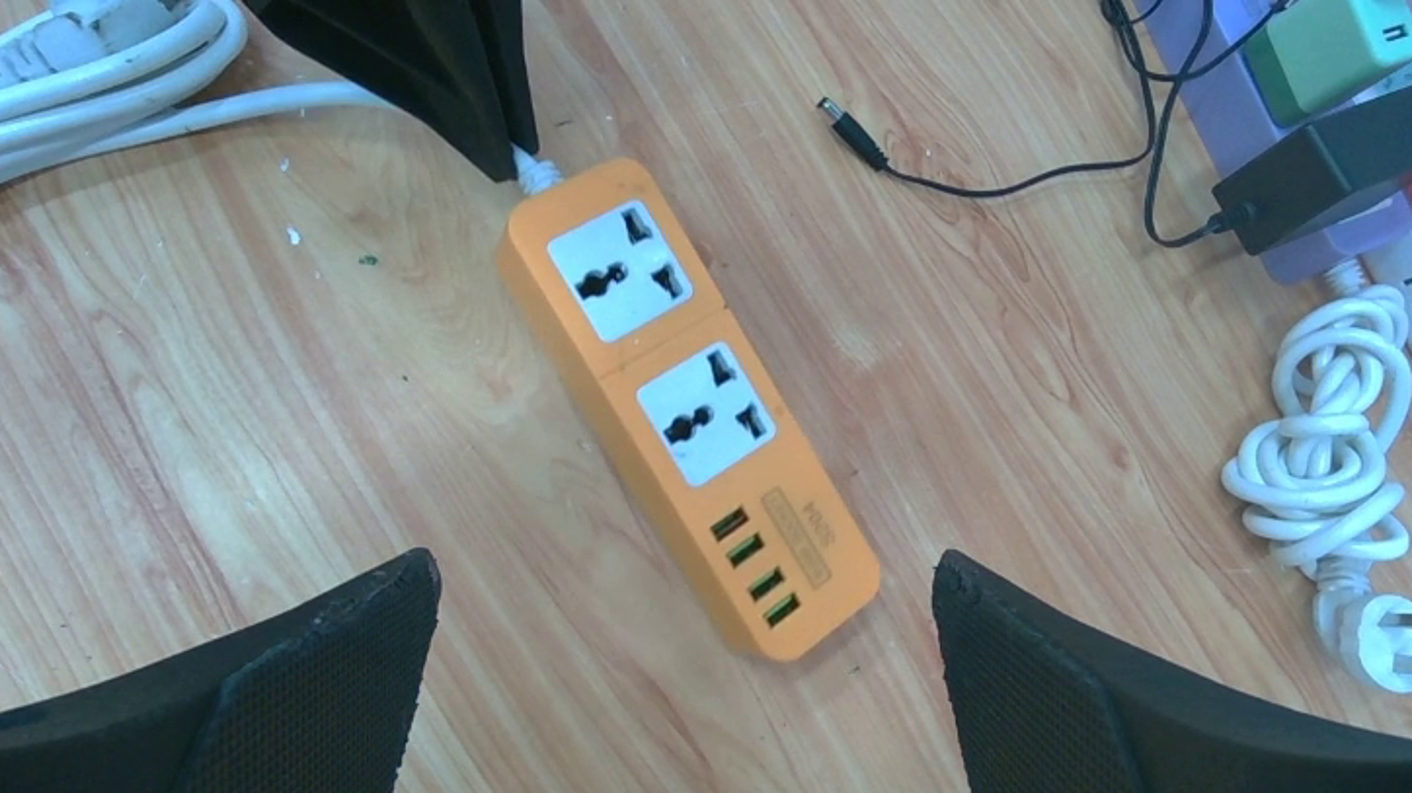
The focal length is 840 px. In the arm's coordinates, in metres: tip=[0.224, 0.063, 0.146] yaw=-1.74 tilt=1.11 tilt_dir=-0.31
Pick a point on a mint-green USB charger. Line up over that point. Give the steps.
Mint-green USB charger: at (1334, 43)
Where the gripper would land: (592, 610)
Offset right in the picture ≈ 0.265 m
Offset up in the picture ≈ 0.212 m
Picture right, in the arm's axes = (cos(yaw), sin(yaw)) = (cos(-1.74), sin(-1.74)) = (-0.168, -0.986)
Picture up, in the arm's axes = (-sin(yaw), cos(yaw)) = (0.986, -0.168)
Move = offset right × picture right + offset up × picture up = 0.265 × (-0.168, -0.986) + 0.212 × (0.986, -0.168) = (0.165, -0.297) m
New position = tip + move = (0.224, 0.063) + (0.165, -0.297) = (0.389, -0.234) m
Length of the move = √(0.165² + (-0.297)²) = 0.340 m
Lined up to begin with (within 0.02 m)? 0.340 ≥ 0.02, so no
